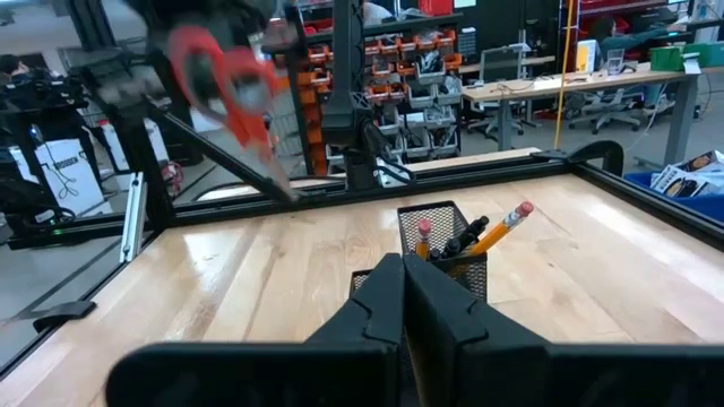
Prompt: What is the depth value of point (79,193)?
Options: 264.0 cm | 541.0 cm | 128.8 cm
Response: 264.0 cm

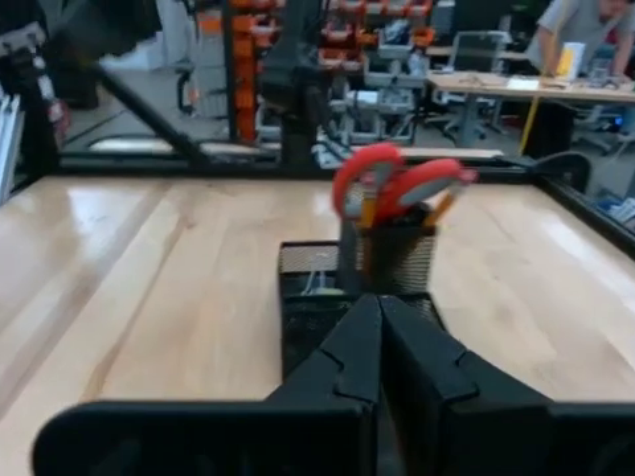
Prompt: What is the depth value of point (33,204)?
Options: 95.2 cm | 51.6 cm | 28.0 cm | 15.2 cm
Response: 51.6 cm

